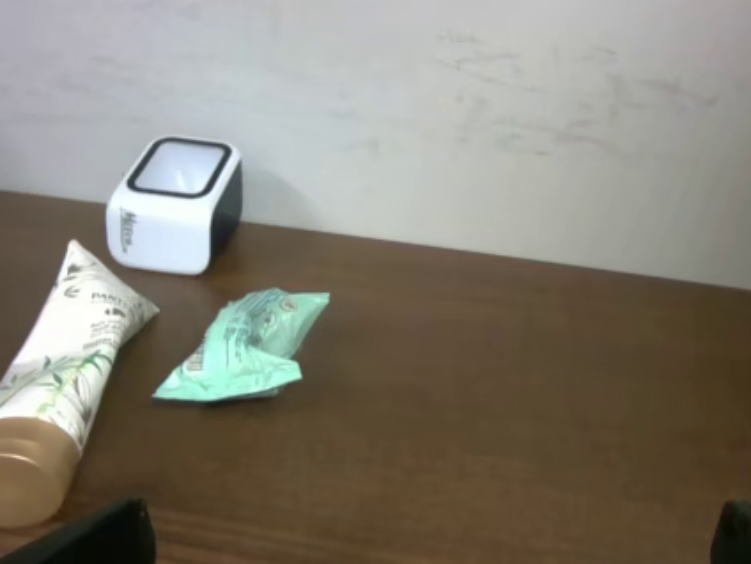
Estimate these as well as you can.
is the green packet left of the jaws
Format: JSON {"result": true}
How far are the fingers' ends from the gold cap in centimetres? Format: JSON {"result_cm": 25.9}
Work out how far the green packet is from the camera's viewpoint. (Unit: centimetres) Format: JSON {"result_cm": 35.0}
